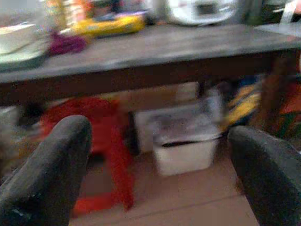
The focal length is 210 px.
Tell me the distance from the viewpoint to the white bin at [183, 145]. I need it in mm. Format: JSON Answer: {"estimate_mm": 985}
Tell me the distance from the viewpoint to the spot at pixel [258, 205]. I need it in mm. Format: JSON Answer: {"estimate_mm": 79}
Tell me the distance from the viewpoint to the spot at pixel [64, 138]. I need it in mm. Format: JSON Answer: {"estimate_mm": 76}
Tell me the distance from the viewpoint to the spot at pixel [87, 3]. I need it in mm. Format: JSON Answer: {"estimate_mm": 894}
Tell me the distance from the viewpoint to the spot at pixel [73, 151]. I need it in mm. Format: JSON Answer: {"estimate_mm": 77}
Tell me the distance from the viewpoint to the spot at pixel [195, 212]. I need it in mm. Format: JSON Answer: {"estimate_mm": 909}
